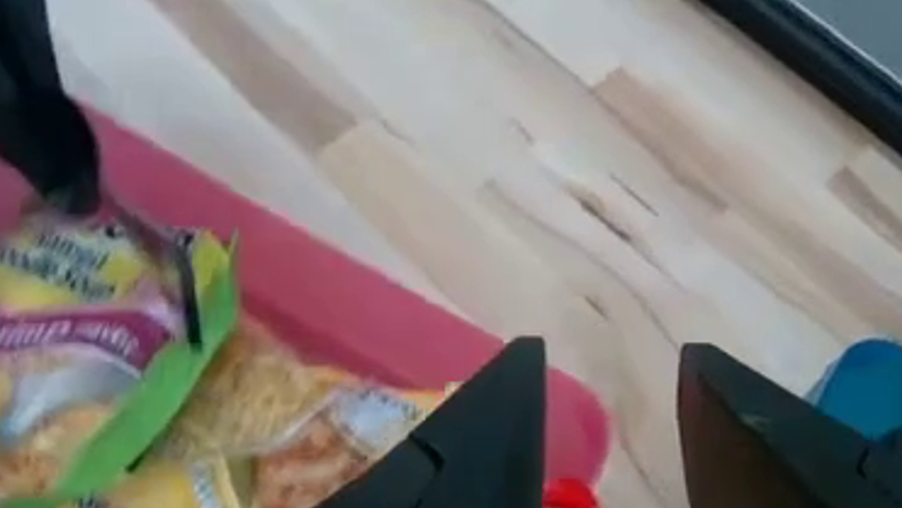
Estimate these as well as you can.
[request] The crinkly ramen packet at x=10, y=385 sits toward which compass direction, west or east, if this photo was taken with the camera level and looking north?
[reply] West.
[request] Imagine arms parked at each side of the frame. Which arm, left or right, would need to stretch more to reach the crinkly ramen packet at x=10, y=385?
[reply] Right.
